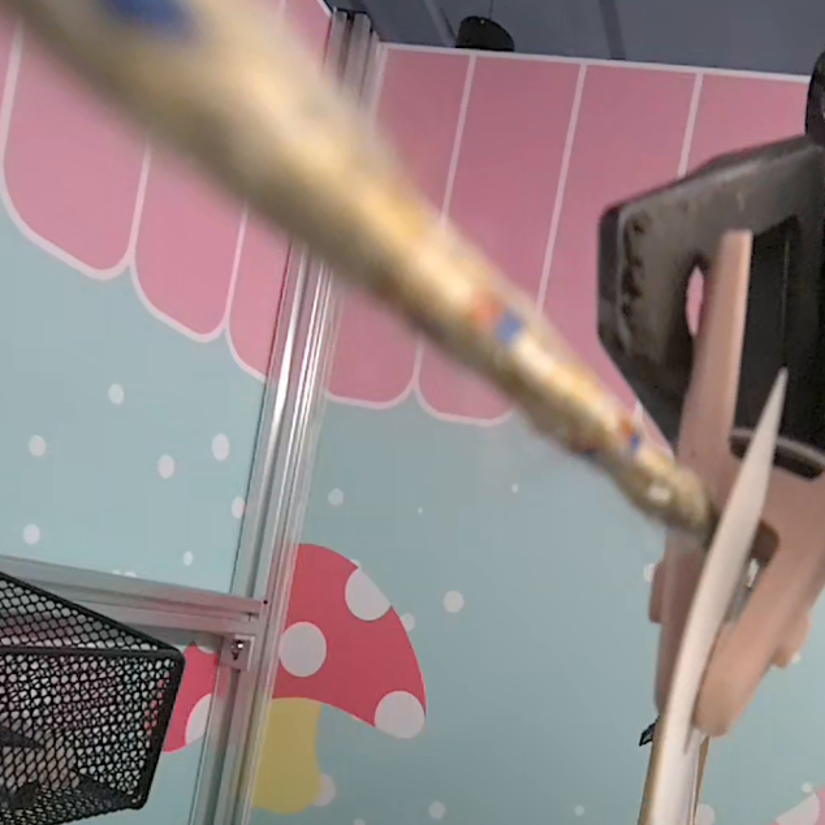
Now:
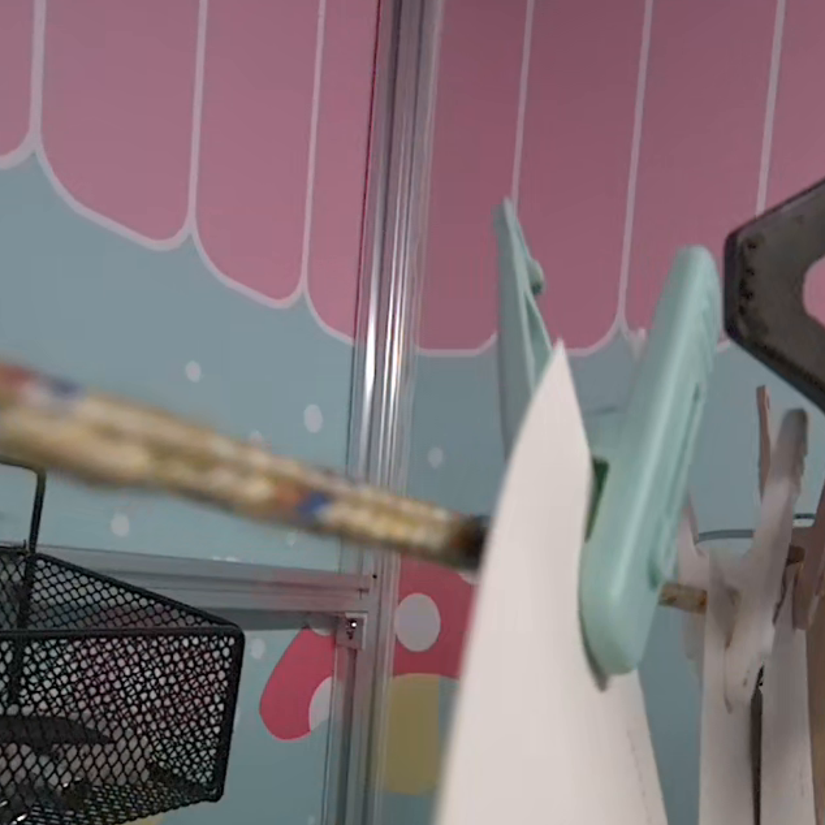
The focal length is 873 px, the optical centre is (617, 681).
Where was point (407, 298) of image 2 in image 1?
[322, 348]
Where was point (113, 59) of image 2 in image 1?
[77, 102]
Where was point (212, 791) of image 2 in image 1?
[135, 800]
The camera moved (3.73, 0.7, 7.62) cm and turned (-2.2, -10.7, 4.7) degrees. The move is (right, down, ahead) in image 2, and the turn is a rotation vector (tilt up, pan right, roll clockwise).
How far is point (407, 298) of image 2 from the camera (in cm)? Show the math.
Match in image 1: (322, 348)
Lens distortion: small, but non-square pixels can throw off triangulation
Depth by eye ≈ 73.8 cm
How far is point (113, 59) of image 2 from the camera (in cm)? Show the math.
Match in image 1: (77, 102)
Lens distortion: small, but non-square pixels can throw off triangulation
Depth by eye ≈ 51.7 cm
